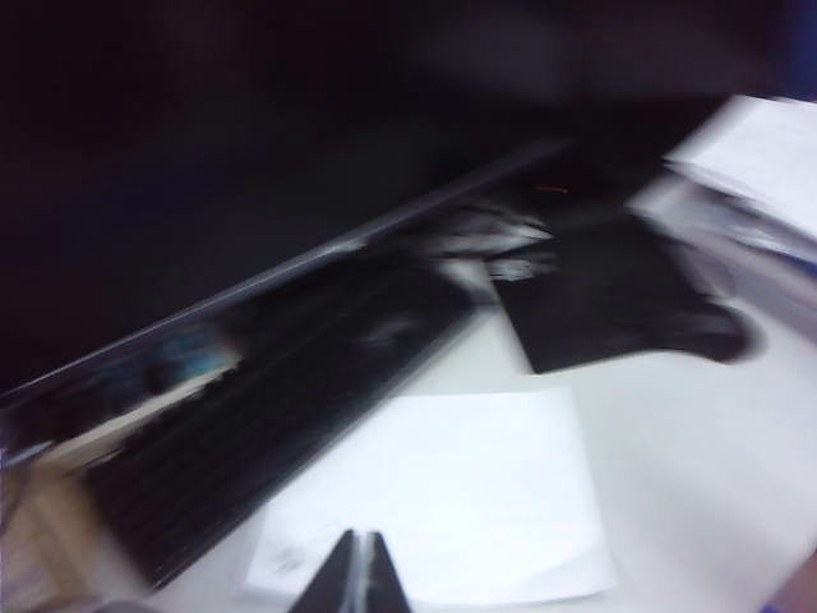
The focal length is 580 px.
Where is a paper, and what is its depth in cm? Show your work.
Pixel: (475, 488)
Edges: (265, 511), (593, 493)
Apparent size = sqrt((593 - 265)**2 + (511 - 493)**2) = 328 px
True size ~ 29.8 cm
Distance from the camera = focal length * true size / apparent size = 580 * 29.8 / 328 = 52.7 cm
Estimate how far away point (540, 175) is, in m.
0.805
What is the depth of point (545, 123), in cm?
64.9
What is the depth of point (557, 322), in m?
0.673
